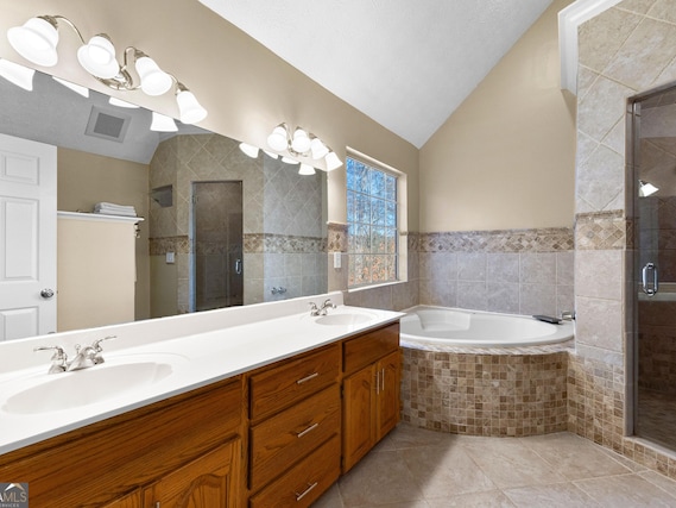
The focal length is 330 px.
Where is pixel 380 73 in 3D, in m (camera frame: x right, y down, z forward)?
(0.33, -1.38, 2.51)

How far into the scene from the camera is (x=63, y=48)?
1.17 meters

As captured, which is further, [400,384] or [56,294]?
[400,384]

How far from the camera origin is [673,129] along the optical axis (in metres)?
1.86

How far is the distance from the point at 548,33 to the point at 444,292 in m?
2.49

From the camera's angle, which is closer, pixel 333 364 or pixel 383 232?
pixel 333 364

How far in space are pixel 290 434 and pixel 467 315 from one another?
2.41 m

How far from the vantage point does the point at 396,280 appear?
11.2 feet

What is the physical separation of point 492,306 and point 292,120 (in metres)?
2.48

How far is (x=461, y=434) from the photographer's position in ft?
6.85

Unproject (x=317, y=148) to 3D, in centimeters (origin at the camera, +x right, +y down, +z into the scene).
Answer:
(-14, -72, 222)

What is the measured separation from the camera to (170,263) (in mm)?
1498

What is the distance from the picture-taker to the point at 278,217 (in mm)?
2027

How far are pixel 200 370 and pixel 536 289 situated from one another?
2.92m

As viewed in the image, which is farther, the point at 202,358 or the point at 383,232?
the point at 383,232

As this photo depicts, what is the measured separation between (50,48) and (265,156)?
102 cm

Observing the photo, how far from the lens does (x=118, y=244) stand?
1.34m

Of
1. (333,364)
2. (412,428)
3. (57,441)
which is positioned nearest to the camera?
(57,441)

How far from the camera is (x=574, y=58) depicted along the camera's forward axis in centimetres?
243

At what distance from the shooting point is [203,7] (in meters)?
1.61

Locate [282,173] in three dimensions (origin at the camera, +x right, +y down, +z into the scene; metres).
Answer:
(-0.35, -0.51, 2.05)

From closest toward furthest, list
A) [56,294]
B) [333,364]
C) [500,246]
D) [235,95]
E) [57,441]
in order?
[57,441]
[56,294]
[333,364]
[235,95]
[500,246]

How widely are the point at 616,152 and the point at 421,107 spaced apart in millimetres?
1651
